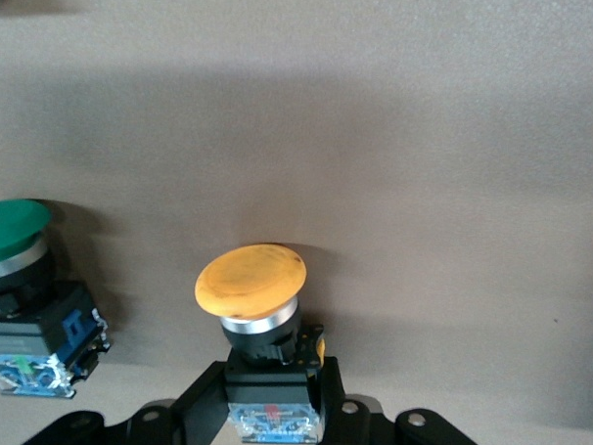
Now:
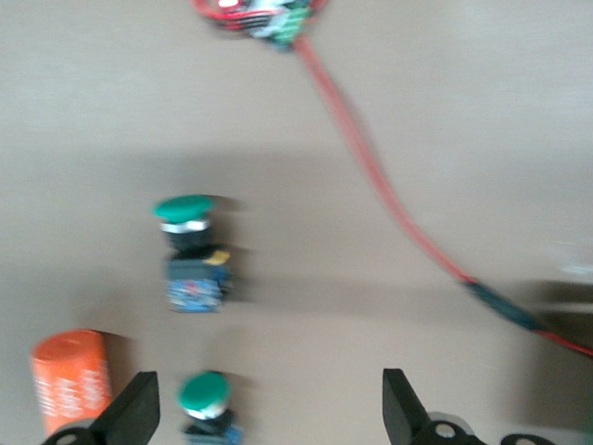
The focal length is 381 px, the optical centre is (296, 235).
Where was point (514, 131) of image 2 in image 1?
out of view
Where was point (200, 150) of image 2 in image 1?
out of view
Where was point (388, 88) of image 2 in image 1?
out of view
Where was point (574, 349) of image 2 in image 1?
out of view
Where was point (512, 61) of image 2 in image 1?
out of view
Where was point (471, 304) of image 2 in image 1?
out of view
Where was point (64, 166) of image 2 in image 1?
out of view
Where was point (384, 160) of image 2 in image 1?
out of view
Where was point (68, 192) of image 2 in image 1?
out of view
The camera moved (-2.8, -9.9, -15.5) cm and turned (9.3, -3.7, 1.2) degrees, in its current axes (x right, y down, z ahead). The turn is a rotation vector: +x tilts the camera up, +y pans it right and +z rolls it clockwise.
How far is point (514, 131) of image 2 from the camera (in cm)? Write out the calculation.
Match in image 1: out of view, so can't triangulate
Estimated depth ≈ 22.6 cm
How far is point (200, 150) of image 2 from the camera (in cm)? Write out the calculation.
Match in image 1: out of view, so can't triangulate
Estimated depth ≈ 25.9 cm
